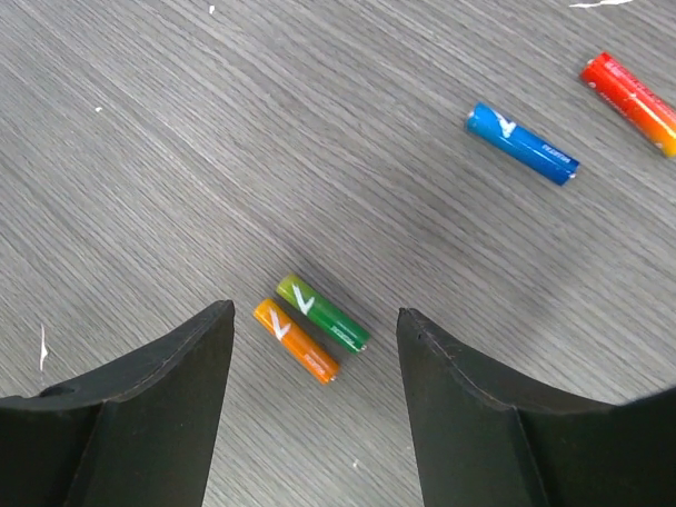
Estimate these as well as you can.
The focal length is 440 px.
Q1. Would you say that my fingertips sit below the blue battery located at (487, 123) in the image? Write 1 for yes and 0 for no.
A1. 1

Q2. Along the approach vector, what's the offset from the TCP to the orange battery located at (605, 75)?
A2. 6.3 cm

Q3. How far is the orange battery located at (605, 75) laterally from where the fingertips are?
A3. right 10.0 cm

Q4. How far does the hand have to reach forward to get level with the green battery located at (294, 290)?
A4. 2.3 cm

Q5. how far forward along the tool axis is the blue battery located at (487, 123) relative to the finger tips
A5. 5.7 cm

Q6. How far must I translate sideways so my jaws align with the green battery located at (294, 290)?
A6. left 0.9 cm

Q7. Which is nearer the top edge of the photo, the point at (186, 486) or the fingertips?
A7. the fingertips

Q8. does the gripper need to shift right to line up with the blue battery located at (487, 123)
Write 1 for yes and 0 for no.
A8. 1

